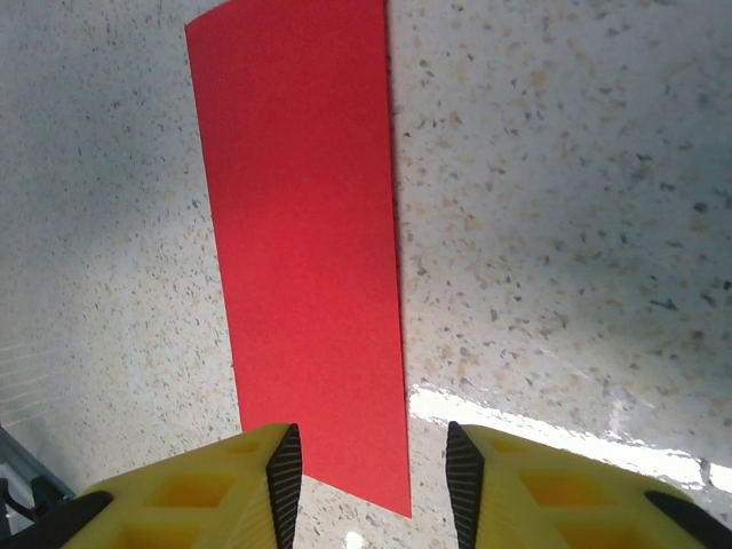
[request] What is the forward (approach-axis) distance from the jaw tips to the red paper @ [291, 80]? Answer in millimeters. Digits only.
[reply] 111
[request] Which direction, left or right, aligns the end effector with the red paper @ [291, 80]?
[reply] left
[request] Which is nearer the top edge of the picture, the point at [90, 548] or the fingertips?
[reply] the fingertips
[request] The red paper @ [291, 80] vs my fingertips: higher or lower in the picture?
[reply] higher
